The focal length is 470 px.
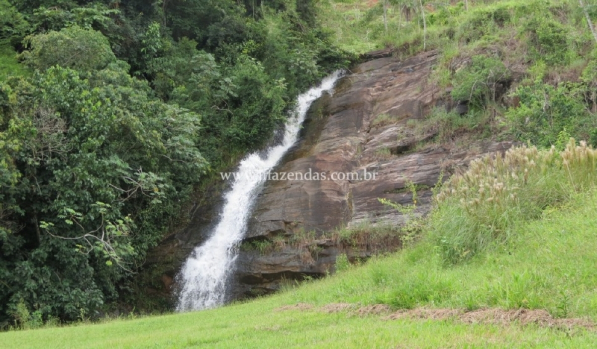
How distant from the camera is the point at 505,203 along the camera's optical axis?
861 cm

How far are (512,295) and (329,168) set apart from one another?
14.0m

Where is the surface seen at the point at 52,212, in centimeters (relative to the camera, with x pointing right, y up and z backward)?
(-768, -117, -1477)

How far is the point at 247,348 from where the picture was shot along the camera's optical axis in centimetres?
550

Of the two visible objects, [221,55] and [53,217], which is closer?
[53,217]

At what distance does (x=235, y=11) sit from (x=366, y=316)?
26.8m

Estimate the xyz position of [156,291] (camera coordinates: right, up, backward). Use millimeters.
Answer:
(-5088, -4212, -17016)

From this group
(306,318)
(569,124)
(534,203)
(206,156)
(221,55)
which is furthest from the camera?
(221,55)

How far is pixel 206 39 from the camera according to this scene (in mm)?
28688

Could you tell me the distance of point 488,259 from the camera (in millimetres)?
7691

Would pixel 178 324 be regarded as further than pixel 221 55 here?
No

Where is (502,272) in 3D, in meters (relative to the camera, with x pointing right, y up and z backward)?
(2.83, -1.36, -6.57)

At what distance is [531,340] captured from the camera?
429 cm

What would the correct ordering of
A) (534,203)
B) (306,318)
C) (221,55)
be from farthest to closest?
1. (221,55)
2. (534,203)
3. (306,318)

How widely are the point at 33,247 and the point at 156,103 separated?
674cm

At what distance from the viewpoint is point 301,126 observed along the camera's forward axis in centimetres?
2467

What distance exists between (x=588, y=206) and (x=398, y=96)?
16744 mm

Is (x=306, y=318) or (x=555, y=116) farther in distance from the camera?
(x=555, y=116)

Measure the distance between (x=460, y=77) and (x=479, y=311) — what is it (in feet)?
56.2

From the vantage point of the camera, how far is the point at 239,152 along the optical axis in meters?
22.4

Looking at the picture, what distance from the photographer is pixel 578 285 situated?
18.0 ft

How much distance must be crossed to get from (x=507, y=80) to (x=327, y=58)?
14.6 meters

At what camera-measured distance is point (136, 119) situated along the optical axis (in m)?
16.2
